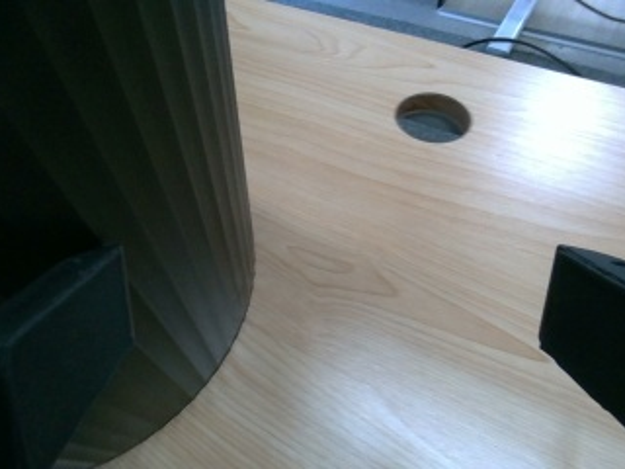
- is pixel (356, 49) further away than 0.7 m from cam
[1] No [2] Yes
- 1
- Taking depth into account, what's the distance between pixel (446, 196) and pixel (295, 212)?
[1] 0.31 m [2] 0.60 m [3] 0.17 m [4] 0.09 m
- 4
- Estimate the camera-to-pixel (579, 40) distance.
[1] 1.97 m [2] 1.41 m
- 2
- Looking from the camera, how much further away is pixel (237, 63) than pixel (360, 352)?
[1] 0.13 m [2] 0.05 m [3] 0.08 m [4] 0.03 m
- 1
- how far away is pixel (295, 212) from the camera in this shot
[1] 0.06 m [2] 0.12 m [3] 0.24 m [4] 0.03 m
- 3
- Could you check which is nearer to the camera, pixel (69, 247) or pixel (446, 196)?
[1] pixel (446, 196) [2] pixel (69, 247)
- 2
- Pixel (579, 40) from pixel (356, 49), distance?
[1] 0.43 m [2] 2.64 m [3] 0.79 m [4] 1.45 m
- 4
